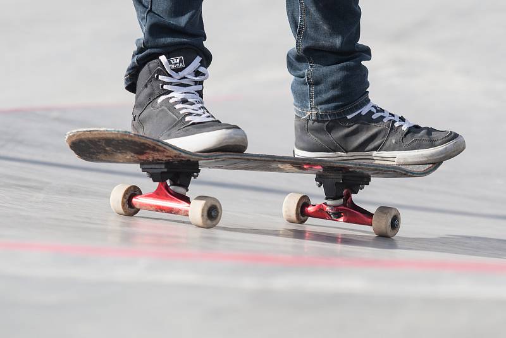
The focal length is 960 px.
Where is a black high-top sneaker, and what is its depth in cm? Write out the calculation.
Position in the image: (375, 139)
Edges: (295, 134), (465, 144)
Size in the image = sqrt((465 - 295)**2 + (144 - 134)**2) = 170 px
Real size ~ 29.4 cm
Depth = focal length * real size / size in the image = 960 * 29.4 / 170 = 166.0 cm
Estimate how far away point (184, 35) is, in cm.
156.0
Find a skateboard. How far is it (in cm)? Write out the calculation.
Position in the image: (210, 207)
Edges: (76, 154), (435, 169)
Size in the image = sqrt((435 - 76)**2 + (169 - 154)**2) = 359 px
Real size ~ 58.4 cm
Depth = focal length * real size / size in the image = 960 * 58.4 / 359 = 156.2 cm
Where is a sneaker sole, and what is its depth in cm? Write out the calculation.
Position in the image: (394, 155)
Edges: (295, 155), (464, 149)
Size in the image = sqrt((464 - 295)**2 + (155 - 149)**2) = 169 px
Real size ~ 28.9 cm
Depth = focal length * real size / size in the image = 960 * 28.9 / 169 = 164.2 cm
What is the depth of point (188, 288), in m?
1.008
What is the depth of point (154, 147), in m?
1.414
